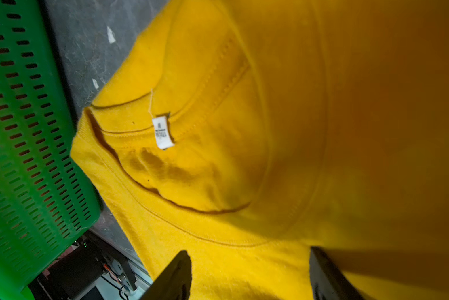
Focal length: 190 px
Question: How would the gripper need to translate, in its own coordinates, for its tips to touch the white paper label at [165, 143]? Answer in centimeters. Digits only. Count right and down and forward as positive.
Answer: -4.5, -4.5, +3.3

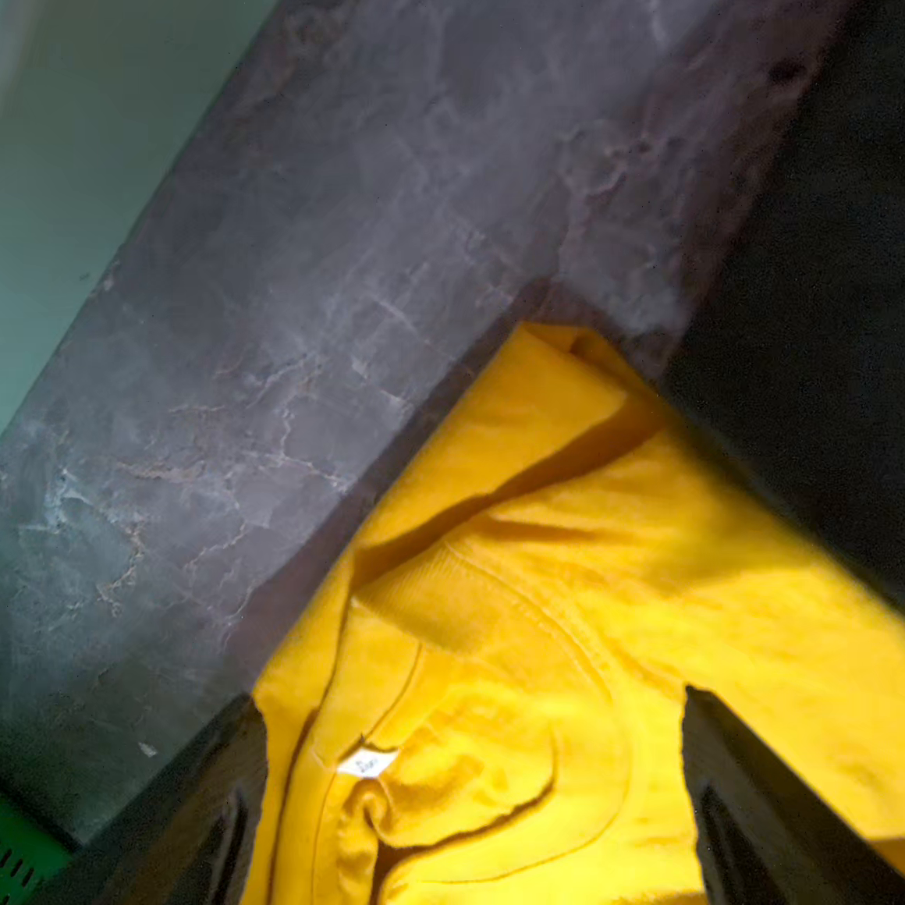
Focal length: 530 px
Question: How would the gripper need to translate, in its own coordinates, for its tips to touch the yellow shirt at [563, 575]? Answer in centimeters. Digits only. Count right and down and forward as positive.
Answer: +1.9, -1.5, +2.1

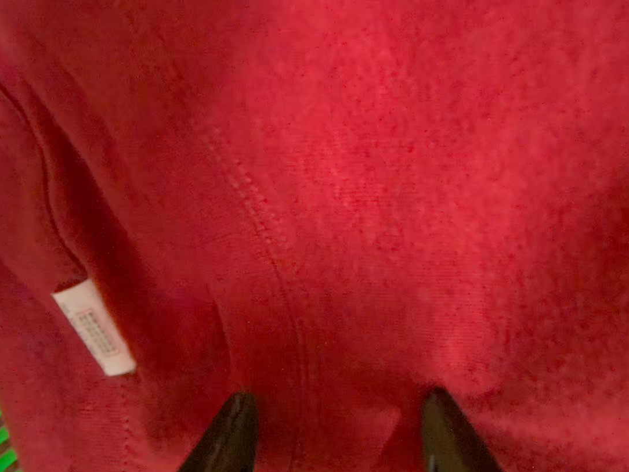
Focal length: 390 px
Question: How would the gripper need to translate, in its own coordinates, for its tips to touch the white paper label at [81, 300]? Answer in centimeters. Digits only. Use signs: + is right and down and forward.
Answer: -7.0, -1.4, +2.0

